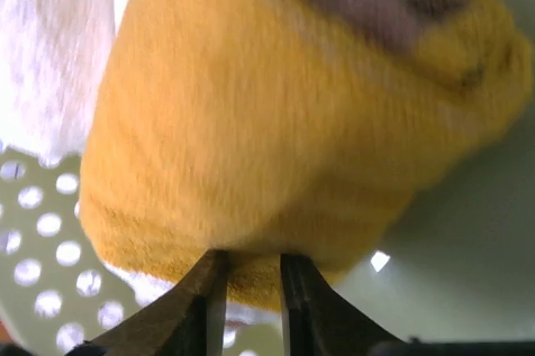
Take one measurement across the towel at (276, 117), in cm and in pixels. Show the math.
Real size ≈ 10.1 cm
Endpoints: (94, 117), (516, 117)
Size in pixels = 516 - 94 = 422 px
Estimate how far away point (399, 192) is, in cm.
11.6
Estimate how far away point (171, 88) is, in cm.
10.7
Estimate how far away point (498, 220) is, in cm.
11.8
